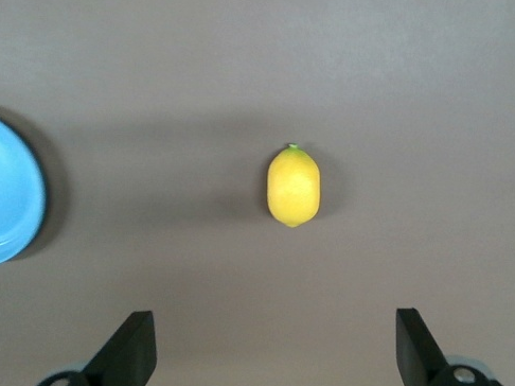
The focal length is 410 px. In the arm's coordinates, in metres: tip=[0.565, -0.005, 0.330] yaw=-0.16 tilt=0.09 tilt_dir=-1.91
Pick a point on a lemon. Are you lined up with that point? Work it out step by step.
Lemon: at (294, 188)
Spot straight below the gripper: (294, 169)
Gap right in the picture ≈ -0.001 m
Gap up in the picture ≈ -0.018 m
Picture right, in the arm's axes = (cos(yaw), sin(yaw)) = (cos(-0.16), sin(-0.16)) = (0.987, -0.159)
Picture up, in the arm's axes = (-sin(yaw), cos(yaw)) = (0.159, 0.987)
Move = gap right * picture right + gap up * picture up = -0.001 * (0.987, -0.159) + (-0.018) * (0.159, 0.987) = (-0.004, -0.018) m
Goal = tip + move = (0.565, -0.005) + (-0.004, -0.018) = (0.561, -0.023) m
Length of the move = sqrt((-0.004)^2 + (-0.018)^2) = 0.018 m
Lined up (within 0.02 m)? 0.018 < 0.02, so yes
